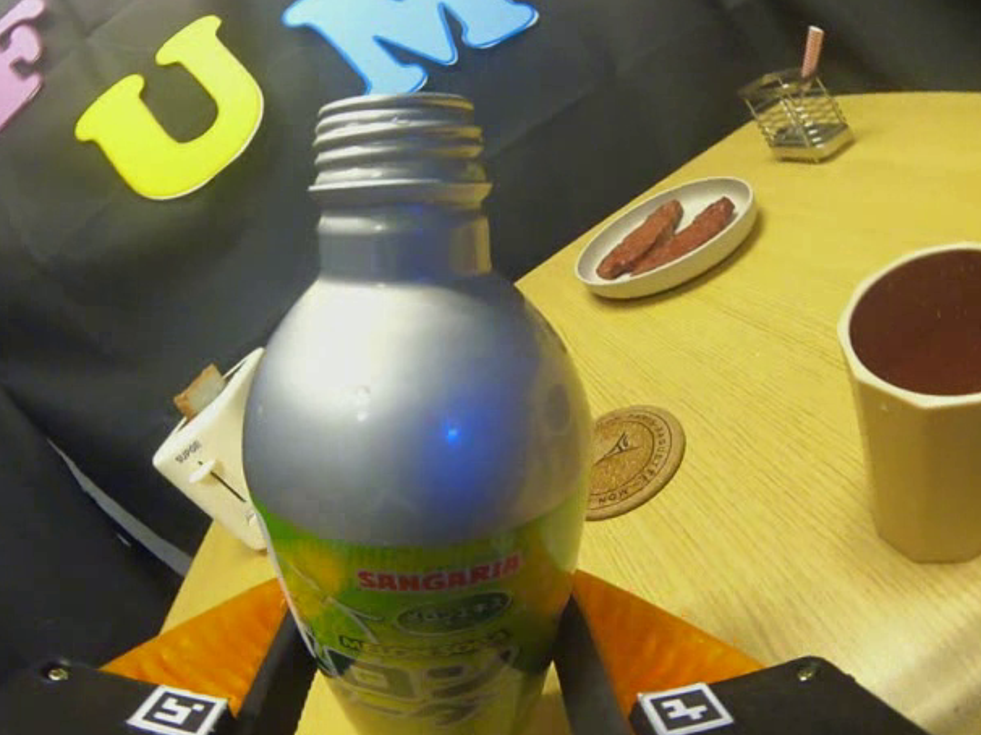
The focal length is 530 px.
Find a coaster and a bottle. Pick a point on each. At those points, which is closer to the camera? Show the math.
Coaster: at (635, 458), depth ≈ 30.2 cm
Bottle: at (415, 442), depth ≈ 7.4 cm
Depths: 7.4 < 30.2
Answer: bottle
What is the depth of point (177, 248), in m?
0.739
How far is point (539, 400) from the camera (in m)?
0.082
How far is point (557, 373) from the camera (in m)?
0.086
